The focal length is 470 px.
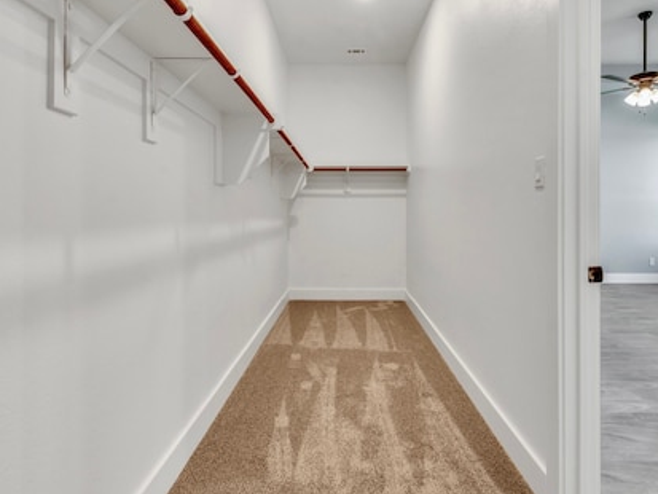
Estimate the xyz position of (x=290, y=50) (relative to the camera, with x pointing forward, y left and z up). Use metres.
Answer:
(4.55, 0.37, 1.96)

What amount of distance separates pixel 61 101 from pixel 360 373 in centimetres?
225

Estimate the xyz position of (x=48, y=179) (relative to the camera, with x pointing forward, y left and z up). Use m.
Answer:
(1.02, 0.59, 0.15)

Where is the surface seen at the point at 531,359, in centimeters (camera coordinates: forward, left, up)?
(168, -73, -40)

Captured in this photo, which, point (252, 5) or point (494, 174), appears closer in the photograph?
point (494, 174)

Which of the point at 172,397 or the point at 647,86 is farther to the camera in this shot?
the point at 647,86

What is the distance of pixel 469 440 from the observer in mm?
2043

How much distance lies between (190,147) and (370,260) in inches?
135

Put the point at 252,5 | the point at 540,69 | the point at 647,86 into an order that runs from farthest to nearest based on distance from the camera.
the point at 647,86, the point at 252,5, the point at 540,69

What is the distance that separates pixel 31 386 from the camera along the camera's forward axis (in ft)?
3.24

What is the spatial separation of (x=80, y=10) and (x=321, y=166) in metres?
3.75

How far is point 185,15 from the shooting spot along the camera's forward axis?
1.08 m

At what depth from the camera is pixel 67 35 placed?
1049 millimetres

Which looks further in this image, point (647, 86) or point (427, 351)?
point (647, 86)

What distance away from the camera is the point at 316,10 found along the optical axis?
3618 mm

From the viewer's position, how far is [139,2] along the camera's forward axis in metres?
1.02

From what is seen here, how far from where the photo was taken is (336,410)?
2348mm

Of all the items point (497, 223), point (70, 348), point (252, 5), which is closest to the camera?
point (70, 348)

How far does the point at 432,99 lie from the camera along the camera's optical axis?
3509 mm

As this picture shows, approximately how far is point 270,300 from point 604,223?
17.4ft

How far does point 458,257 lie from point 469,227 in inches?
12.5

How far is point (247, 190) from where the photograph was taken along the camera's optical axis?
2.94 metres

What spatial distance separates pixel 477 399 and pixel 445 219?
4.01 ft
